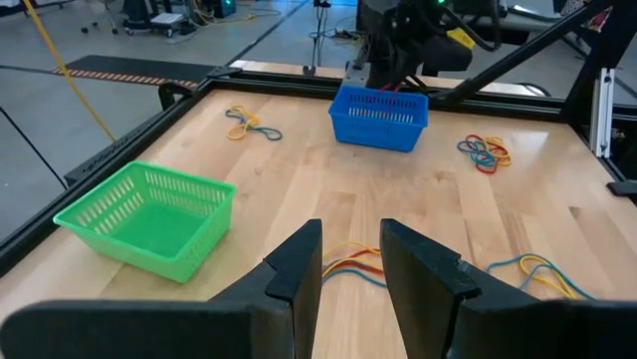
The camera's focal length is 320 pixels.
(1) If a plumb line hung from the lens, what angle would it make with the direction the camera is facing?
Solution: about 51 degrees
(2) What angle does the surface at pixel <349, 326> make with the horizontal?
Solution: about 0 degrees
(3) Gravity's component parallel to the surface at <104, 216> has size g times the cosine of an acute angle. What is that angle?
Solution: about 11 degrees
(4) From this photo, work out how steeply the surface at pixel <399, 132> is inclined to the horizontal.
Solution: about 81 degrees
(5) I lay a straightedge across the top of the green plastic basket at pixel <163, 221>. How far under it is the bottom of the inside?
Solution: about 56 mm
